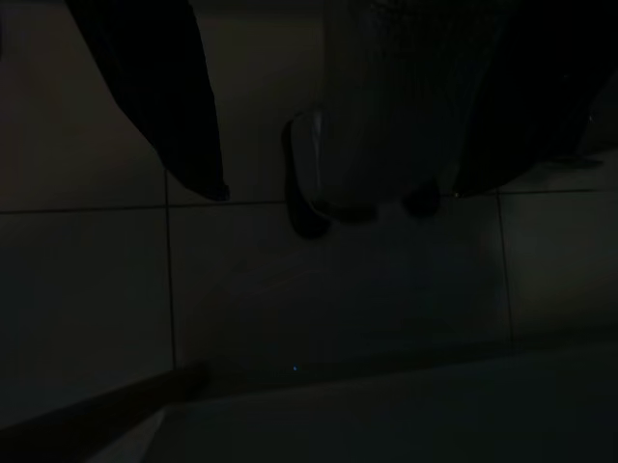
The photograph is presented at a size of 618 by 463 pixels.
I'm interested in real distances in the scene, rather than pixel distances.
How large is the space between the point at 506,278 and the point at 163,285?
1.896ft

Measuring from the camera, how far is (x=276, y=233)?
0.604 meters

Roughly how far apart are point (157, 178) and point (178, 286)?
0.169m

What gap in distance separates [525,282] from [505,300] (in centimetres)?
5.4

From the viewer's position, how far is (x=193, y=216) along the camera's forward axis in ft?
1.946

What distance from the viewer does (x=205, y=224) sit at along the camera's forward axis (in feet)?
1.950

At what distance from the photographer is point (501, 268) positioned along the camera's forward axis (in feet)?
2.191

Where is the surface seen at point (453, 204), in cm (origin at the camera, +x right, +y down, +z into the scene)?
(24.8, -5.8, 65.6)

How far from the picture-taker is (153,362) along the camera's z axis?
57.1 cm

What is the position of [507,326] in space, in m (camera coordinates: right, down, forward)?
(0.347, 0.154, 0.666)

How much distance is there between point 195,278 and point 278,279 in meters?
0.128

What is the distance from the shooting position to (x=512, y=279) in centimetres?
67.4

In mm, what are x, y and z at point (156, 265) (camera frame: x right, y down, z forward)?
(-232, 41, 581)

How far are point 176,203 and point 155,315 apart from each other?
0.175m

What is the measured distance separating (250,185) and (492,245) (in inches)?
16.93

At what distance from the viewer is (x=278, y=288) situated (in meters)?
0.601

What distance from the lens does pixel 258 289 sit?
0.598 meters

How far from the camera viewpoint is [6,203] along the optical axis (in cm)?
56.0
